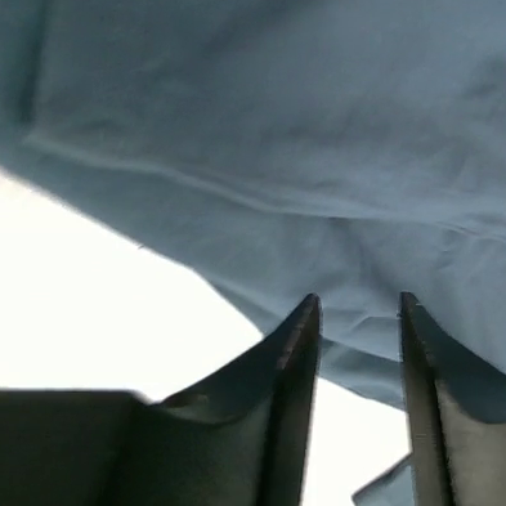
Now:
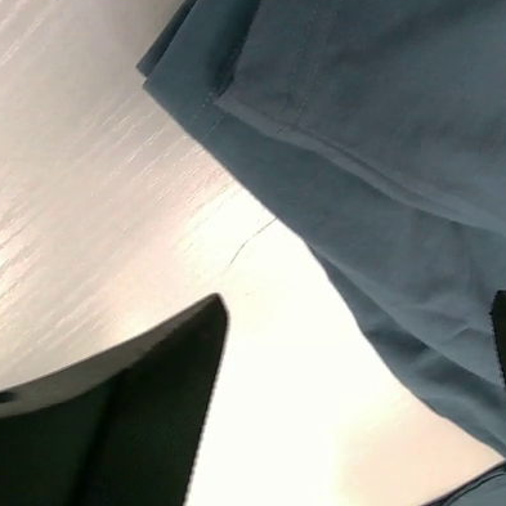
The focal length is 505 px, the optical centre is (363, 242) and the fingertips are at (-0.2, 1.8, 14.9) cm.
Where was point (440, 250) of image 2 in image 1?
[323, 247]
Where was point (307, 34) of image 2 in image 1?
[113, 55]
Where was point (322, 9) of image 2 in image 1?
[125, 26]
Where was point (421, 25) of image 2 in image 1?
[243, 28]
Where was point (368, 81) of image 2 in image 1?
[198, 94]
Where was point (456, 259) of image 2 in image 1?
[343, 253]
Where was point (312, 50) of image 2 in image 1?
[124, 71]
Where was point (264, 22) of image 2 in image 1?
[57, 49]
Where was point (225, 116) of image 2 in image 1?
[43, 155]
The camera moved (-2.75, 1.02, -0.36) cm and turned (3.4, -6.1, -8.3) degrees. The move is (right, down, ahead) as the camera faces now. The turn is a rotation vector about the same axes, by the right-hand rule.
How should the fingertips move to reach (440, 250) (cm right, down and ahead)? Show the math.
In image 1: (323, 247)
Lens distortion: small
Without the rotation = (323, 247) rotated by (-3.4, 6.1, 8.3) degrees = (374, 275)
Shift in x = 374 − 440 = -66 px
Pixels from centre = 374 − 363 = 11 px
Depth = (focal length × move right − pixels from centre × move ahead) ÷ shift = (505 × (-2.75) − 11 × (-0.36)) ÷ (-66) = (-1388.75 − (-3.96)) ÷ (-66) = -1384.79 ÷ (-66) = 21.0 cm
Right of the camera = (x − centre x) × depth ÷ focal length = (440 − 363) × 21.0 ÷ 505 = 3.2 cm
Down from the camera = (y − centre y) × depth ÷ focal length = (250 − 242) × 21.0 ÷ 505 = 0.3 cm
From the fingertips = (right, down, depth) − fingertips = (3.2, 0.3, 21.0) − (-0.2, 1.8, 14.9) = (3.4, -1.5, 6.1) cm
Is that point where the fingertips would close? no
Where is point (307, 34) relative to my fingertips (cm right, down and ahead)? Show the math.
In image 1: (113, 55)
Lens distortion: small
Without the rotation = (113, 55) rotated by (-3.4, 6.1, 8.3) degrees = (206, 67)
Shift in x = 206 − 307 = -101 px
Pixels from centre = 206 − 363 = -157 px
Depth = (focal length × move right − pixels from centre × move ahead) ÷ shift = (505 × (-2.75) − (-157) × (-0.36)) ÷ (-101) = (-1388.75 − 56.52) ÷ (-101) = -1445.27 ÷ (-101) = 14.3 cm
Right of the camera = (x − centre x) × depth ÷ focal length = (307 − 363) × 14.3 ÷ 505 = -1.6 cm
Down from the camera = (y − centre y) × depth ÷ focal length = (34 − 242) × 14.3 ÷ 505 = -5.9 cm
From the fingertips = (right, down, depth) − fingertips = (-1.6, -5.9, 14.3) − (-0.2, 1.8, 14.9) = (-1.4, -7.7, -0.6) cm
Is that point where the fingertips would close? no
